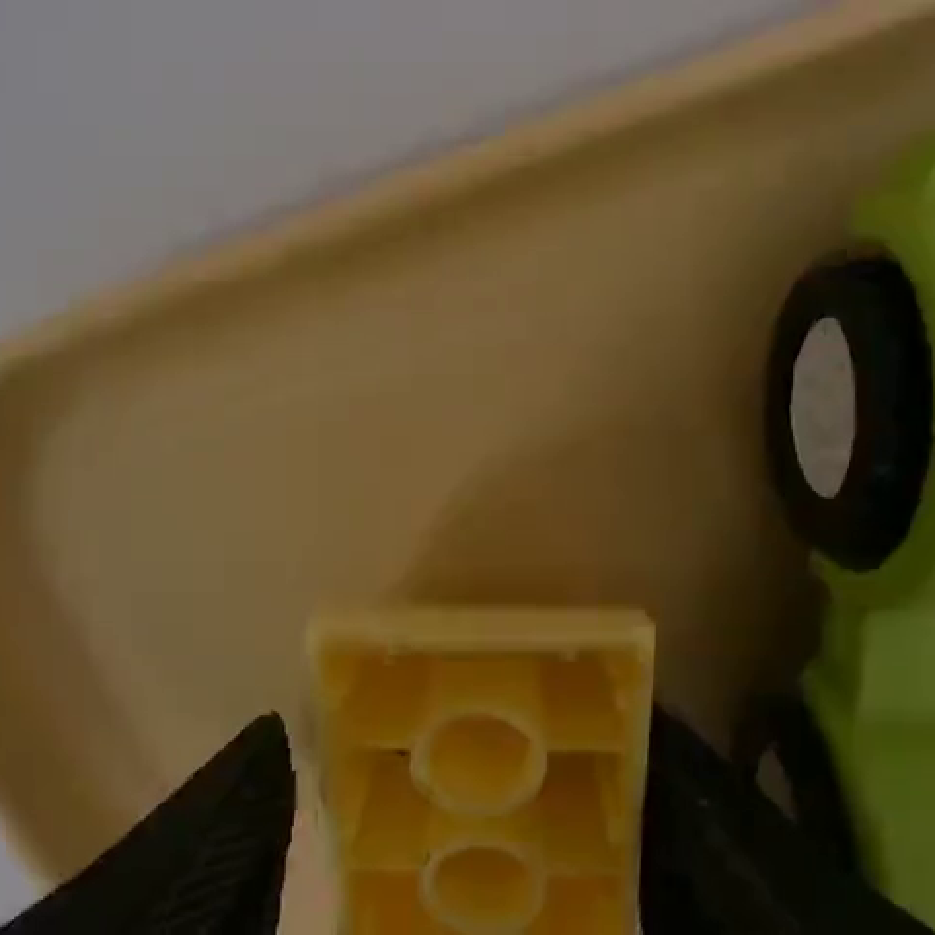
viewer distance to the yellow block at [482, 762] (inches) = 3.0
